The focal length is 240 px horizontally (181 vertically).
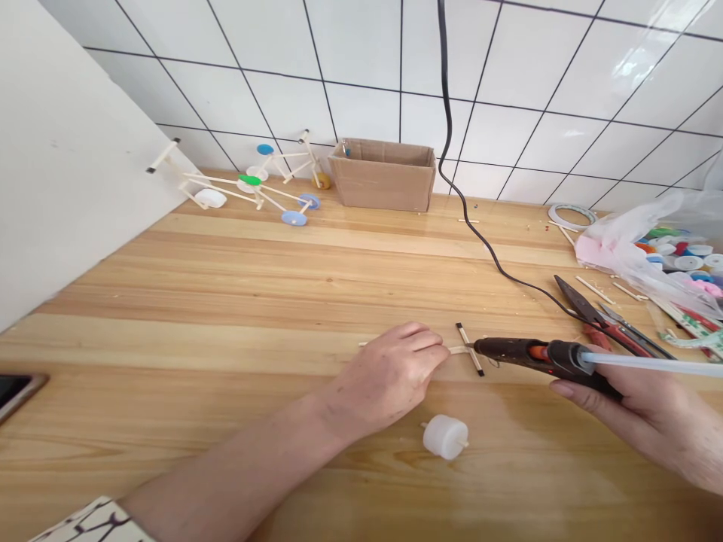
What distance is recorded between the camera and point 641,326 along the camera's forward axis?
8.30 inches

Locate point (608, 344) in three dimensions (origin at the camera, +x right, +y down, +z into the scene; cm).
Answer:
(27.3, 11.2, 19.7)

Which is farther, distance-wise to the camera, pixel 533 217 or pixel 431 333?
pixel 533 217

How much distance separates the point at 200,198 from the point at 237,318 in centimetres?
25.3

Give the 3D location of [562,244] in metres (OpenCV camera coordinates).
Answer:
(0.334, -0.061, 0.320)

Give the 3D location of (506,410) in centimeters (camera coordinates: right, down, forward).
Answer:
(13.1, 17.2, 18.9)

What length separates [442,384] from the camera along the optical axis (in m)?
0.220

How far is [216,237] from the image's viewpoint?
39.8 cm

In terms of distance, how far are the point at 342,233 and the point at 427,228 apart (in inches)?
5.28

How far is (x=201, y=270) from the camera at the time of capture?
35.7 cm

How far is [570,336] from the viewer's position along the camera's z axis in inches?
8.86

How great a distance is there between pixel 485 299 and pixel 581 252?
0.660ft

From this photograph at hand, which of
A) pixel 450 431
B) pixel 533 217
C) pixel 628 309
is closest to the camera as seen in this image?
pixel 450 431

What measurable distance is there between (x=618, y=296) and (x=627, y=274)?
0.140ft

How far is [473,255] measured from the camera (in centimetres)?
32.4

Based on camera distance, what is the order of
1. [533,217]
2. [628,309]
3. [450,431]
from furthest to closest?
1. [533,217]
2. [628,309]
3. [450,431]

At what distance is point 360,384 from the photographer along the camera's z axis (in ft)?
0.597

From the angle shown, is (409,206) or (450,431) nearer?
(450,431)

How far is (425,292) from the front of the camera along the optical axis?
293mm

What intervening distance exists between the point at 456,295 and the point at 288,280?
21.3 centimetres

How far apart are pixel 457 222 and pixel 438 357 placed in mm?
299

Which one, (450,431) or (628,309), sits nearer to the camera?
(450,431)

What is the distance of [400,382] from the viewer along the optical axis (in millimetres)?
168
